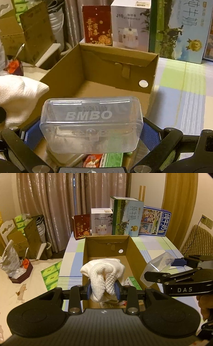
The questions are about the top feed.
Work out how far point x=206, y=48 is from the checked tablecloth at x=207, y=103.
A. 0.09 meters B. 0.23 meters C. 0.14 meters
B.
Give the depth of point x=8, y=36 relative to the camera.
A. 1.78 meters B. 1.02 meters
B.
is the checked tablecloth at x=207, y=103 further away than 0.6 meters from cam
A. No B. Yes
A.
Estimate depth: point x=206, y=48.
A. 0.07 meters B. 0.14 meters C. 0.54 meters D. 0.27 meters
C.
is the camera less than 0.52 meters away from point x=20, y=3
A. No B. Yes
A.
